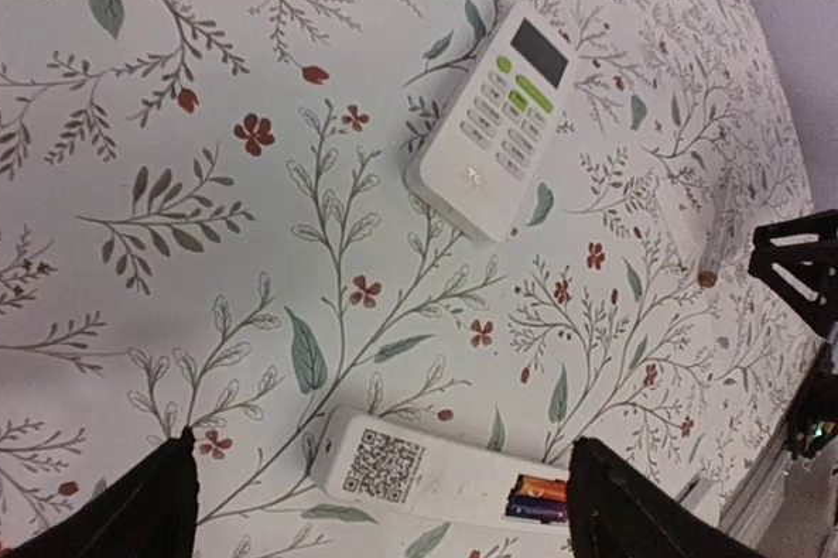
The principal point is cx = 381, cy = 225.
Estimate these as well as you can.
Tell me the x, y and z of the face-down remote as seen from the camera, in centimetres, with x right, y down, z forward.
[3.5, 10.3, 18.7]
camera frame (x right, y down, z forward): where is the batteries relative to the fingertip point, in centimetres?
[7.7, 8.0, 10.6]
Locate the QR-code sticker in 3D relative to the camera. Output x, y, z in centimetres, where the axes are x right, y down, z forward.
[0.1, 9.4, 17.3]
